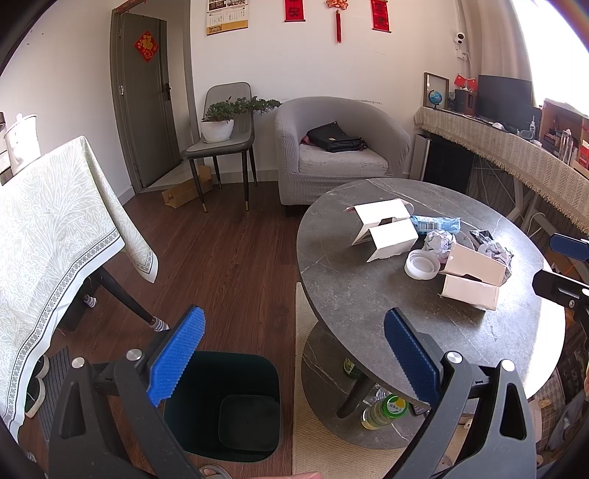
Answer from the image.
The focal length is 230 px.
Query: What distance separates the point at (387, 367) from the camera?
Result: Approx. 15.3 centimetres
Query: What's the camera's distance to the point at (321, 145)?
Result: Approx. 124.7 centimetres
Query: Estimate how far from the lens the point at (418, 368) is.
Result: Approx. 6.9 centimetres
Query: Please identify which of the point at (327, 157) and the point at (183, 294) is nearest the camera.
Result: The point at (183, 294)
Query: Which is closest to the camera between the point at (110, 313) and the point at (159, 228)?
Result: The point at (110, 313)
